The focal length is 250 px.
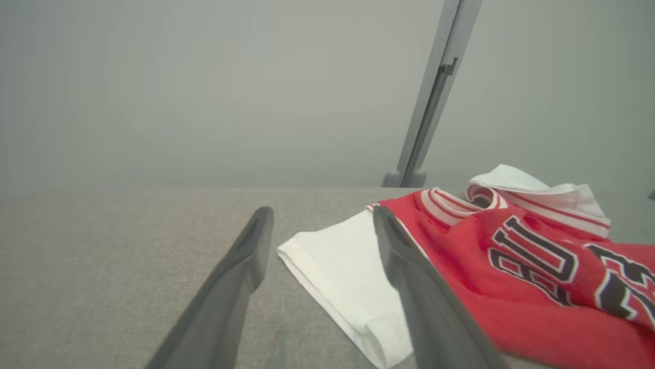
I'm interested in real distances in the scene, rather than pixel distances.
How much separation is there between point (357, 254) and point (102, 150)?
57.1 cm

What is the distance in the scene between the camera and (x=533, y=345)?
13.8 cm

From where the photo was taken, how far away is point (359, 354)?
0.473 feet

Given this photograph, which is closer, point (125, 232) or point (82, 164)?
point (125, 232)

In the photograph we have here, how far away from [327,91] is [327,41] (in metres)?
0.09

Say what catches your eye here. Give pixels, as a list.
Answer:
- jersey [537,287]

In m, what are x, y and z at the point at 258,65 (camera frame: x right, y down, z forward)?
(-0.126, -0.235, 0.446)

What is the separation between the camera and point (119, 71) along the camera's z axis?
40.9cm

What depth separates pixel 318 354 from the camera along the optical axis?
0.14 metres

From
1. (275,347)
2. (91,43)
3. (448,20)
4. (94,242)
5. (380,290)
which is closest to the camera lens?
(275,347)

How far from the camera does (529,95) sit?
570 mm

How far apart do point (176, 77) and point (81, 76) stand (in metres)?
0.15

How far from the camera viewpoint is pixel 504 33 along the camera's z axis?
1.579ft

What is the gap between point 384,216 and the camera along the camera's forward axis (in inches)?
3.68

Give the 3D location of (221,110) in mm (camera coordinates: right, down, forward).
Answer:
(-206, -166, 481)

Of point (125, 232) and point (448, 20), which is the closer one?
point (125, 232)

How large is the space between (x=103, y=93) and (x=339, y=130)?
1.445 ft

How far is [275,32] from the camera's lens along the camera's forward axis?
42.0 cm
